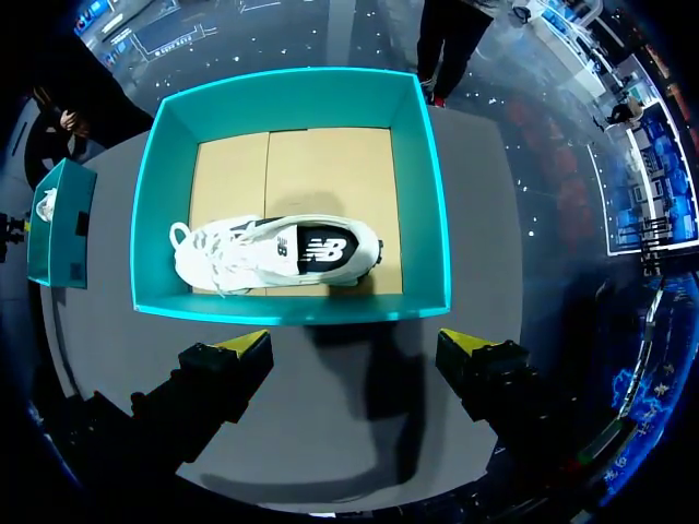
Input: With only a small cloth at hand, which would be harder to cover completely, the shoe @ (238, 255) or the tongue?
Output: the shoe
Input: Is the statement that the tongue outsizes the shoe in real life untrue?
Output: yes
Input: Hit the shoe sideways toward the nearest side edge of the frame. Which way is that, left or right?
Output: left
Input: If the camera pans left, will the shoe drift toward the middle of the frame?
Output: yes
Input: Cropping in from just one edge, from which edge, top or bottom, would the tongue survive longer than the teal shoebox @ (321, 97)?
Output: top
